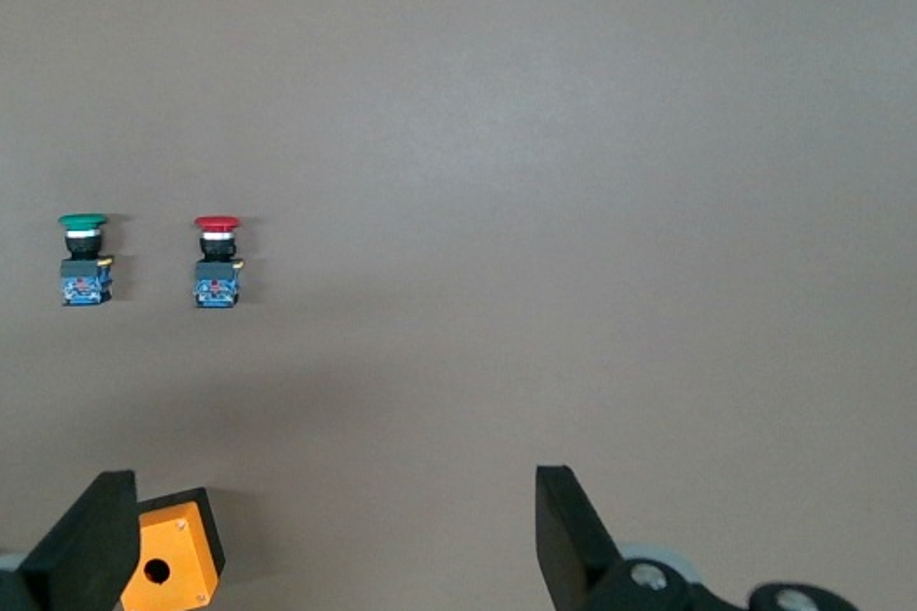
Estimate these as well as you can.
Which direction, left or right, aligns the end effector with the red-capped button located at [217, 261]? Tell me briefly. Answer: Left for the red-capped button located at [217, 261].
